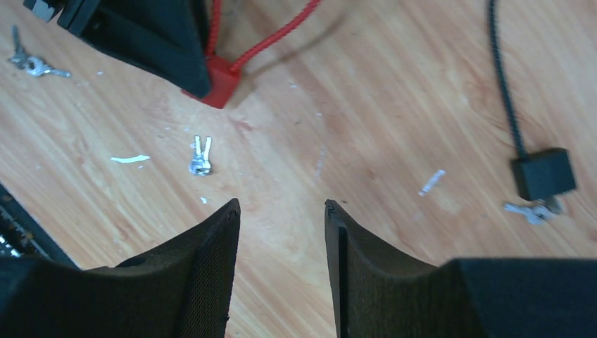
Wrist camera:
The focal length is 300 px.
> Along the direction of approach, how far does the black plastic lock block near (543, 175) lie ahead of the tips?
0.054 m
> Find: distance between gripper tips and the silver key near (200, 167).
0.127 m
> The black plastic lock block near (543, 175) right of the gripper?
yes
